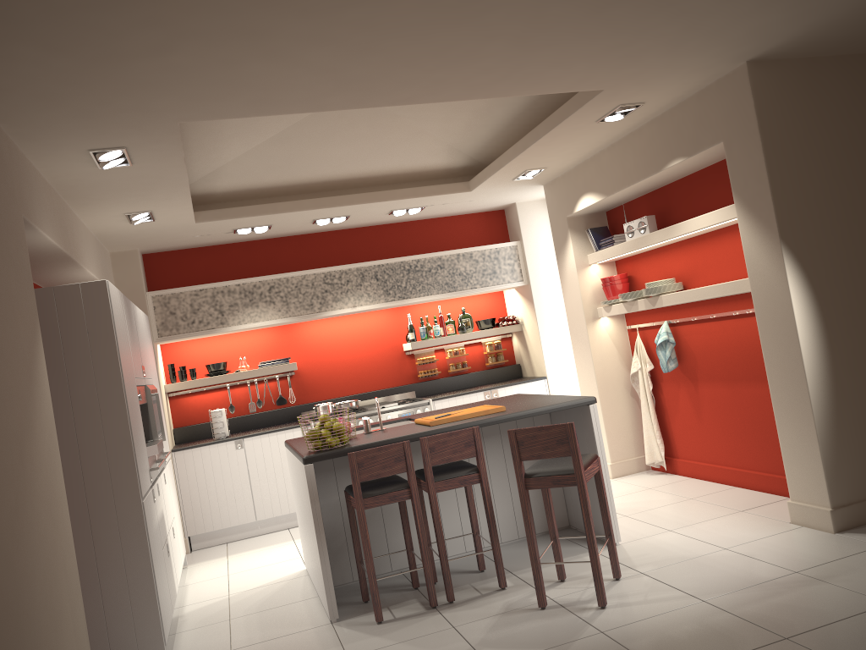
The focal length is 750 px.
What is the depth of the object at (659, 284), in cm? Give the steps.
Edge pixels: (645, 286), (675, 281)
Real size ≈ 26.1 cm
Size in the image = √((675 - 645)² + (286 - 281)²) = 30 px
Depth = focal length · real size / size in the image = 750 · 26.1 / 30 = 652.5 cm
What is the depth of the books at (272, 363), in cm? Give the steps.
Edge pixels: (258, 365), (289, 360)
Real size ≈ 35.0 cm
Size in the image = √((289 - 258)² + (365 - 360)²) = 31 px
Depth = focal length · real size / size in the image = 750 · 35.0 / 31 = 846.8 cm
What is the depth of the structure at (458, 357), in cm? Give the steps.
Edge pixels: (455, 344), (459, 373)
Real size ≈ 34.2 cm
Size in the image = √((459 - 455)² + (373 - 344)²) = 29 px
Depth = focal length · real size / size in the image = 750 · 34.2 / 29 = 884.5 cm
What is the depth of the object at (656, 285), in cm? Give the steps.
Edge pixels: (646, 286), (683, 285)
Real size ≈ 31.8 cm
Size in the image = √((683 - 646)² + (286 - 285)²) = 37 px
Depth = focal length · real size / size in the image = 750 · 31.8 / 37 = 644.6 cm
